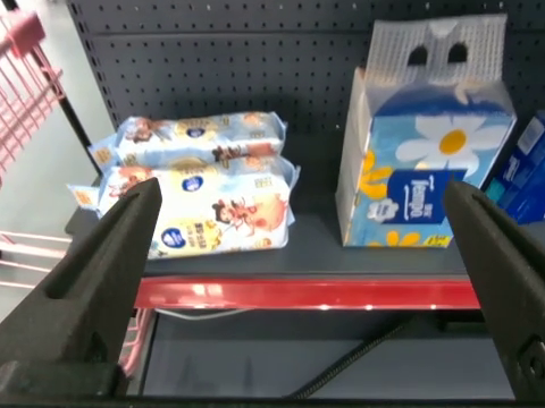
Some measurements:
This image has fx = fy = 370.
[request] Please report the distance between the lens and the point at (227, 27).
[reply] 53.0 cm
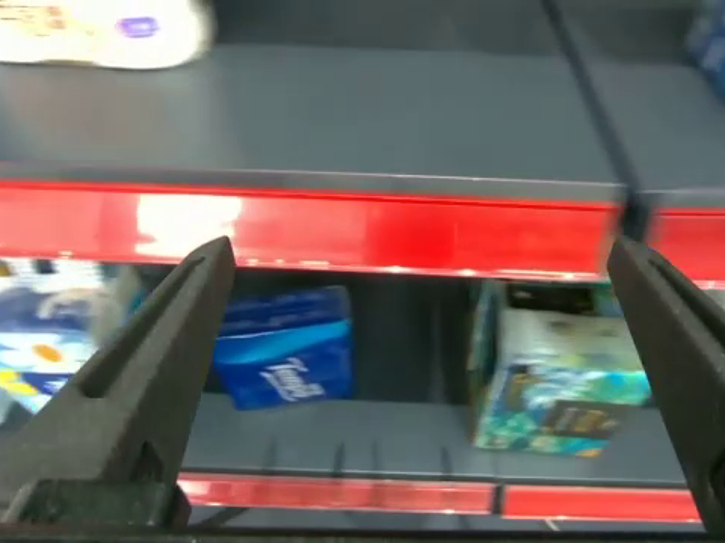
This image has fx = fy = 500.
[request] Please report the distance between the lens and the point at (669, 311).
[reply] 9.8 cm
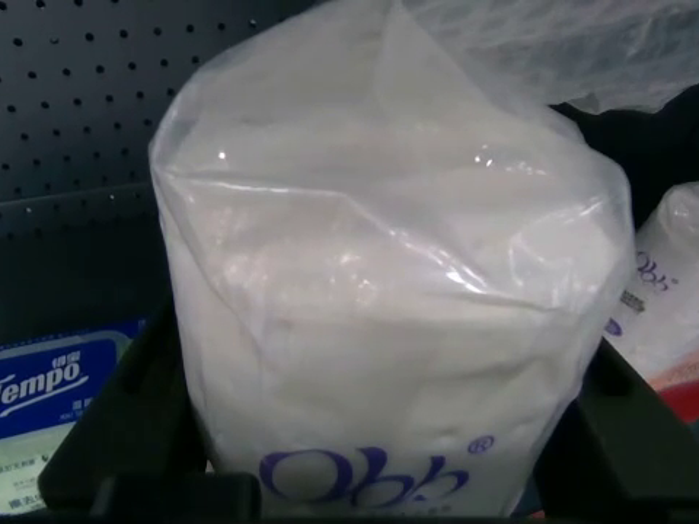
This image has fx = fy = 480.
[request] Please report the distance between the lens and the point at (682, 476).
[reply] 7.4 cm
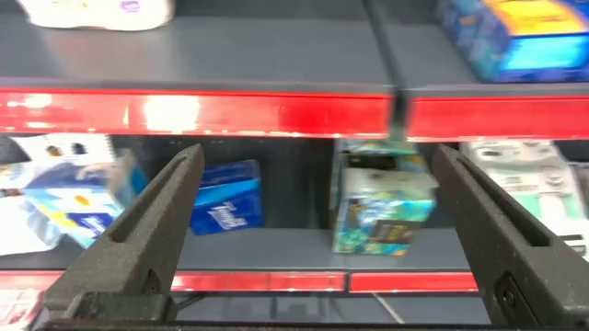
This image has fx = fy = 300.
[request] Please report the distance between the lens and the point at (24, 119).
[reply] 27.9 cm
